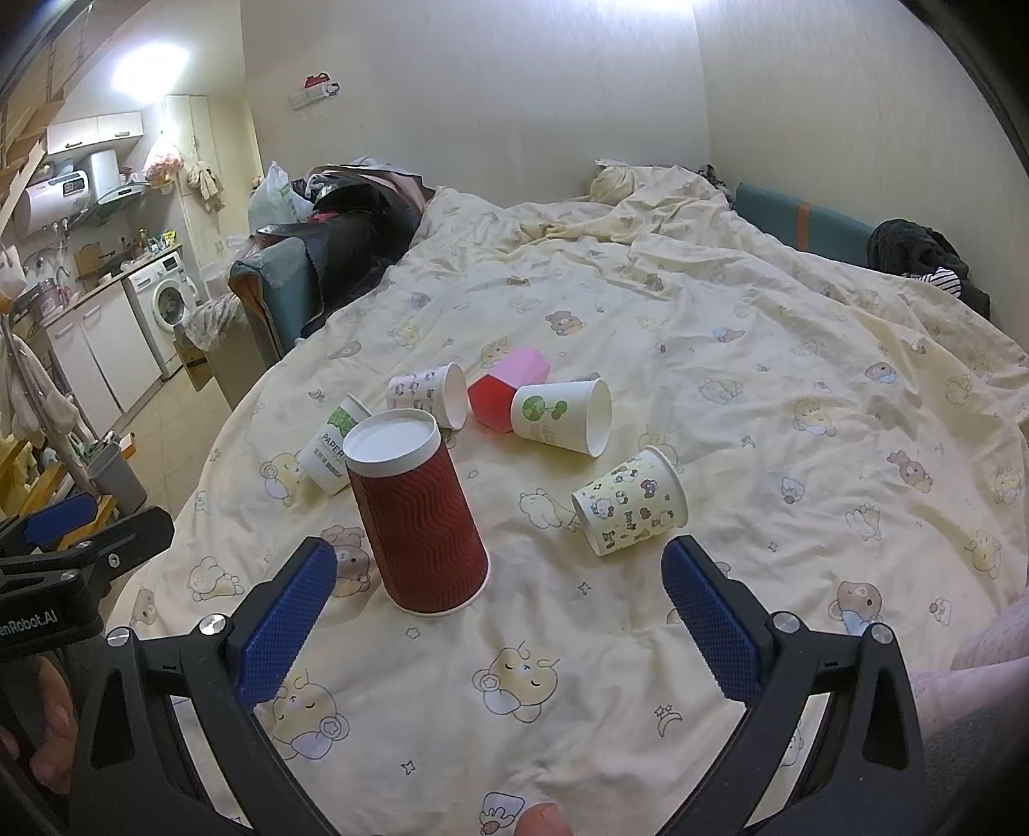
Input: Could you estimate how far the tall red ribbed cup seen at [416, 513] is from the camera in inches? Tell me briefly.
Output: The depth is 9 inches.
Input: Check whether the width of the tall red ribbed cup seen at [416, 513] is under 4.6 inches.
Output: yes
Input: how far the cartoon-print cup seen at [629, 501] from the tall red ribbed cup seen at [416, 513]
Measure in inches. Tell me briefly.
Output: 6 inches
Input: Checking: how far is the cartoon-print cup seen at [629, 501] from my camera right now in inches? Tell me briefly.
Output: Roughly 10 inches.
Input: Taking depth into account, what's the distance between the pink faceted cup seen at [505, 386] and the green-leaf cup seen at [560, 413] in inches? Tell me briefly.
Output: My estimate is 3 inches.
